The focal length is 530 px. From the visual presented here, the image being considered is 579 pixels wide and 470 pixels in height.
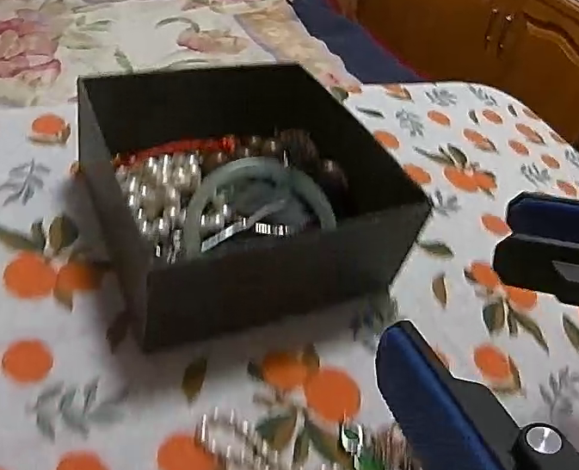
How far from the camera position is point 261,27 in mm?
1171

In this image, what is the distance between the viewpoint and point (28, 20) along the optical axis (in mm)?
998

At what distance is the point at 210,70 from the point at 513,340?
214mm

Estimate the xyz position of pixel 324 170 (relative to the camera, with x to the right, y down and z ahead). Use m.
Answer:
(0.017, -0.030, 0.255)

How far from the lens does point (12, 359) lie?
0.183 metres

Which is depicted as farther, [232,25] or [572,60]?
[572,60]

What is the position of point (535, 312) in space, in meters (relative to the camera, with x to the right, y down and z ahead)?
(0.142, 0.046, 0.277)

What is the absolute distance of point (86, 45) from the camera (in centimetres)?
95.9

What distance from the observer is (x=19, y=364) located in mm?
183

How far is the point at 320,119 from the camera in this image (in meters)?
0.284

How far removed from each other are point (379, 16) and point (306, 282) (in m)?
1.850

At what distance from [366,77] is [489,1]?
2.239 ft

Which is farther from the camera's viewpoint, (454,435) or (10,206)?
(10,206)

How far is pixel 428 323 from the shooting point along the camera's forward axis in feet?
0.833

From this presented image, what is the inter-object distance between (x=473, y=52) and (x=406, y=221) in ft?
4.987

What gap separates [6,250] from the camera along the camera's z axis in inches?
8.64

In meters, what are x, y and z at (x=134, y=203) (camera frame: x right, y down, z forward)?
(-0.069, -0.014, 0.228)

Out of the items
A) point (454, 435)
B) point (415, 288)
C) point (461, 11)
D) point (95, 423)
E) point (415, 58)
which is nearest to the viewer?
point (454, 435)

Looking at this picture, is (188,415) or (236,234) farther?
(236,234)

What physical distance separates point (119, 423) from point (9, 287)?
0.081 m

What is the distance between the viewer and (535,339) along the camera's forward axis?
0.262m

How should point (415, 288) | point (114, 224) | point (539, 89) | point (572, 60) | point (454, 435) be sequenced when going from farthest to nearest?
point (539, 89)
point (572, 60)
point (415, 288)
point (114, 224)
point (454, 435)

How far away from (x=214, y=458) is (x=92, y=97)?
0.177m
